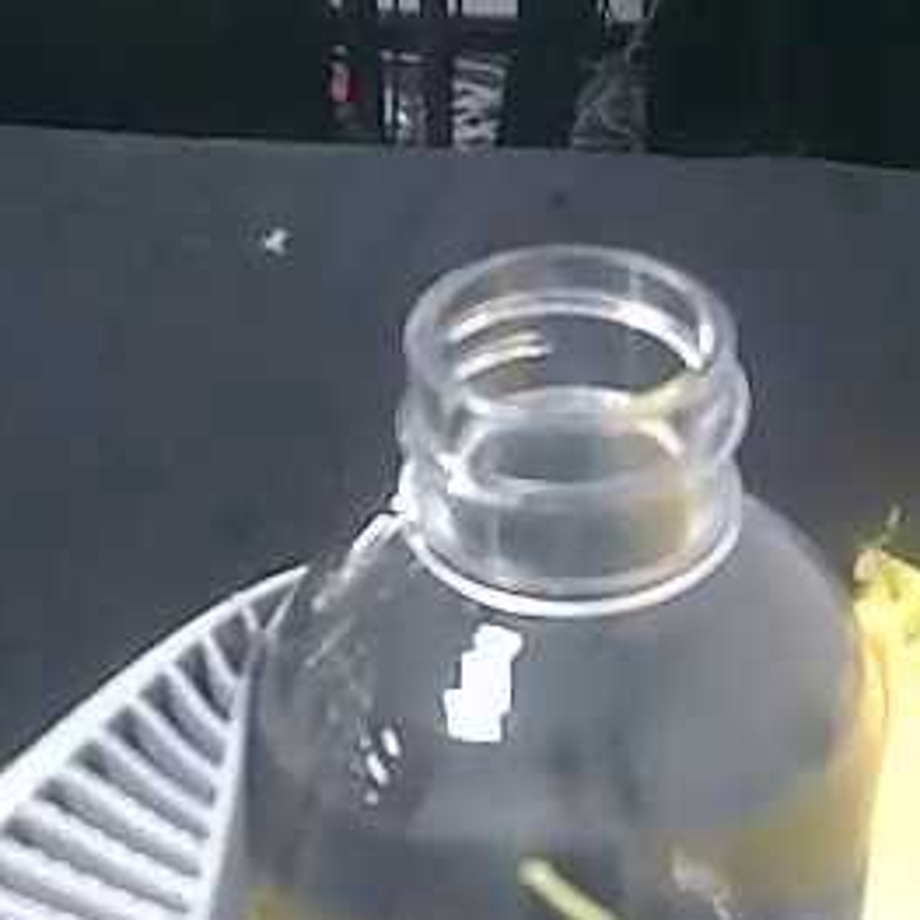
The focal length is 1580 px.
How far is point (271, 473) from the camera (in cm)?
34.7
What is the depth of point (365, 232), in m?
0.429
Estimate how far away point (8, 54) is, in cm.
82.8
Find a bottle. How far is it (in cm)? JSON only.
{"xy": [568, 711], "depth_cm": 9.5}
